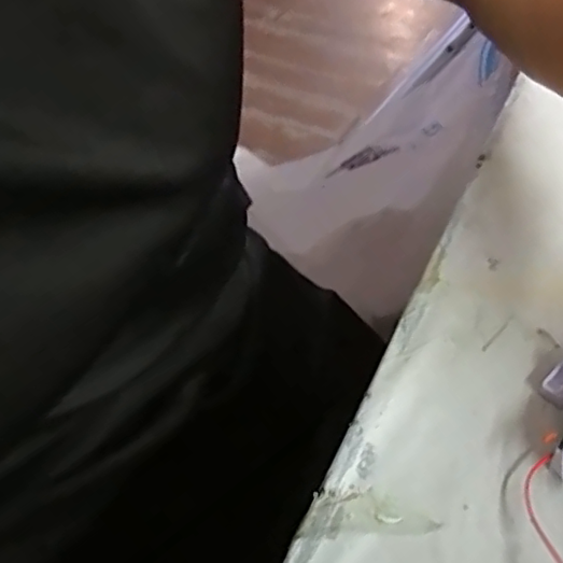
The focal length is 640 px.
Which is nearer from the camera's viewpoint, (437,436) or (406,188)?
(437,436)

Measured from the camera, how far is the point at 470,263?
25.5 centimetres

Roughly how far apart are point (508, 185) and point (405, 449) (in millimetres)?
154

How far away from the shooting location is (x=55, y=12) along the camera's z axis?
0.704ft

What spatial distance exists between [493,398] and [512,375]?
0.014 m

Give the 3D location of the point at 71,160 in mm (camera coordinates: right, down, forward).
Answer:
(-62, -36, 219)

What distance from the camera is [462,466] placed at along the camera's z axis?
190 mm

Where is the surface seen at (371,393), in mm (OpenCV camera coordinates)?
(32, 38, 212)

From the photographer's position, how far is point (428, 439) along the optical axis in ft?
0.647

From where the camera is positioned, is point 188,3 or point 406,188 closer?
point 188,3

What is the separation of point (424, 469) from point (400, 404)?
2.4 cm

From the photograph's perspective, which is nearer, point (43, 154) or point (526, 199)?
point (43, 154)

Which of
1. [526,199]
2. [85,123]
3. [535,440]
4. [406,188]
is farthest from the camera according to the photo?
[406,188]

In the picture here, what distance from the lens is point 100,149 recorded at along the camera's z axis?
0.225 metres

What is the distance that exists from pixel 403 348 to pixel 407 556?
0.244 feet

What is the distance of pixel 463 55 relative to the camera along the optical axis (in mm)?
735

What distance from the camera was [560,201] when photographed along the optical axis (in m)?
0.283

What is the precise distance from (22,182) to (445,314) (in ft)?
0.473

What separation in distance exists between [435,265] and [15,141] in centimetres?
14.8

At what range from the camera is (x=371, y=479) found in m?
0.190

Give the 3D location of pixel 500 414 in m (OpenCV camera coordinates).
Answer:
(0.074, 0.045, 0.203)

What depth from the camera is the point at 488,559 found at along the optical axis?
6.69 inches

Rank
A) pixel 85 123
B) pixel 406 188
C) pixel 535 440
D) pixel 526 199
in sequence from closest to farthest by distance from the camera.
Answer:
pixel 535 440, pixel 85 123, pixel 526 199, pixel 406 188
